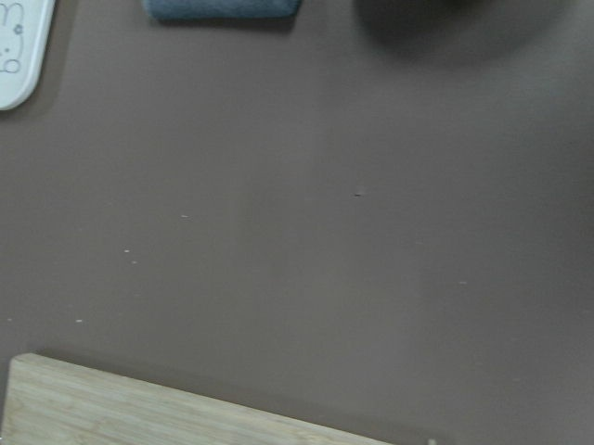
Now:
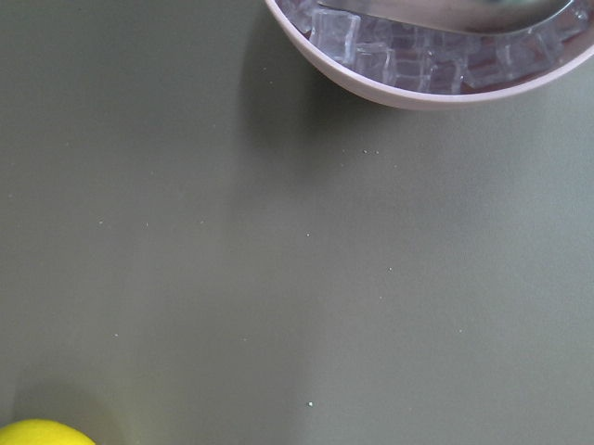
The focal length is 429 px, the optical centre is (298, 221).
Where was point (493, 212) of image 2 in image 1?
out of view
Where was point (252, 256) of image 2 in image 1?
out of view
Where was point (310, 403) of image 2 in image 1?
out of view
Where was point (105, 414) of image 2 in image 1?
out of view
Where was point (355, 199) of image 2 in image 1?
out of view
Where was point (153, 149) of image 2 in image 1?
out of view
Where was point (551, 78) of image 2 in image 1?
out of view
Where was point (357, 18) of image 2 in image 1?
out of view
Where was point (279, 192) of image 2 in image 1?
out of view
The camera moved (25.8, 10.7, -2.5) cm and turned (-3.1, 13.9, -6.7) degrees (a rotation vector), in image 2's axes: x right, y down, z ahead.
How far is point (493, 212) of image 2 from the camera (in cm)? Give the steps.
Match in image 1: out of view, so can't triangulate
Depth ≈ 28.7 cm
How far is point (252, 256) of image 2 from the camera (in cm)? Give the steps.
Match in image 1: out of view, so can't triangulate
Depth ≈ 29.3 cm
